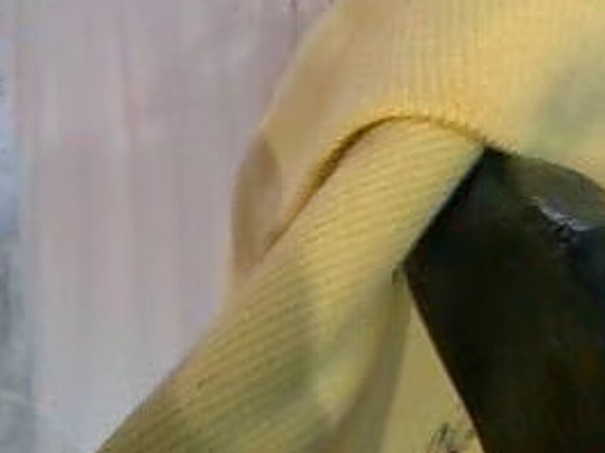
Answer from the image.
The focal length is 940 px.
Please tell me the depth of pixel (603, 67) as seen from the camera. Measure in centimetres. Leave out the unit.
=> 10.0
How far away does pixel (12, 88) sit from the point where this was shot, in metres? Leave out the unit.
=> 0.622
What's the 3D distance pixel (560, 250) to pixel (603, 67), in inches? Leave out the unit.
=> 1.2
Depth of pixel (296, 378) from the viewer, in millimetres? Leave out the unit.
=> 83
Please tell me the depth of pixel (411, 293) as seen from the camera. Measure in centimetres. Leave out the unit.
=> 10.0
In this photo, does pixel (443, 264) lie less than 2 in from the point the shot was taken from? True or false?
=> false
